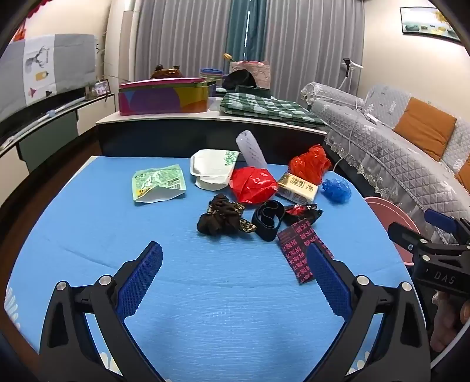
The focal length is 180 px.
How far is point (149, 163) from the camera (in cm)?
38.0
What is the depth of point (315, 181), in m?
0.330
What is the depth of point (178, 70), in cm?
45.8
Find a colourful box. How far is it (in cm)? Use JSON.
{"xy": [165, 96], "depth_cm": 35.8}
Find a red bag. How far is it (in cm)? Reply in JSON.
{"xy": [252, 184], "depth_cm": 29.5}
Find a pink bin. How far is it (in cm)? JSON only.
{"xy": [387, 212], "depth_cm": 41.1}
